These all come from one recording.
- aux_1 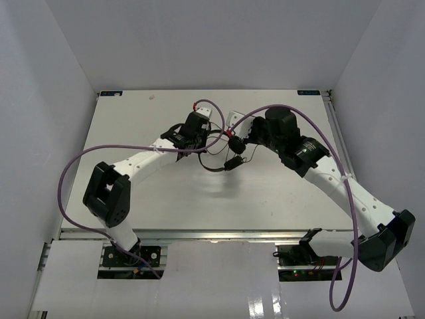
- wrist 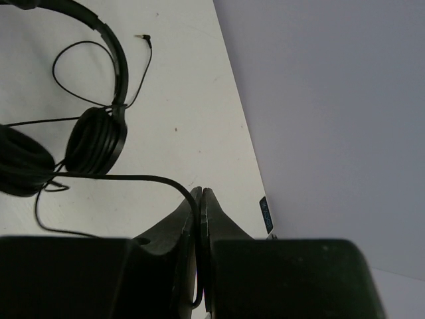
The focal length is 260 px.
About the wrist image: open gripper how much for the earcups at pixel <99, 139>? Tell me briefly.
For the earcups at pixel <99, 139>, the width is 2.0 inches.
